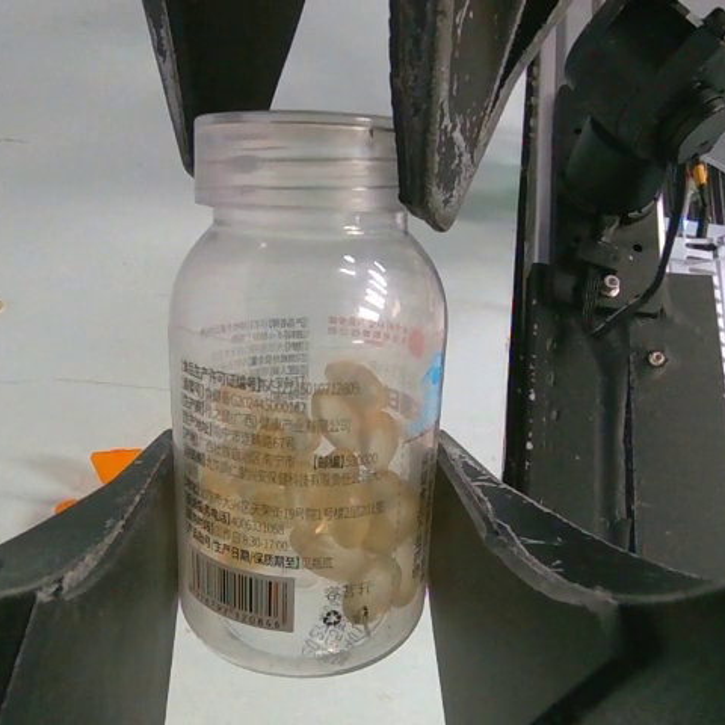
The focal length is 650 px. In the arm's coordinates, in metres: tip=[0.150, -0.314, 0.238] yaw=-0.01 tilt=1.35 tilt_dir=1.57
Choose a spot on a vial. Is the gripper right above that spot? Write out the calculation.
Vial: at (308, 320)
Spot straight below the gripper: (313, 446)
Offset right in the picture ~ 0.003 m
Offset up in the picture ~ -0.001 m
Picture right, in the arm's axes = (cos(yaw), sin(yaw)) = (cos(-0.01), sin(-0.01)) = (1.000, -0.010)
Picture up, in the arm's axes = (-sin(yaw), cos(yaw)) = (0.010, 1.000)
Move = offset right * picture right + offset up * picture up = 0.003 * (1.000, -0.010) + (-0.001) * (0.010, 1.000) = (0.003, -0.001) m
Goal = tip + move = (0.150, -0.314) + (0.003, -0.001) = (0.153, -0.315) m
Distance to move = sqrt(0.003**2 + (-0.001)**2) = 0.003 m
Lined up (within 0.02 m)? 0.003 < 0.02, so yes
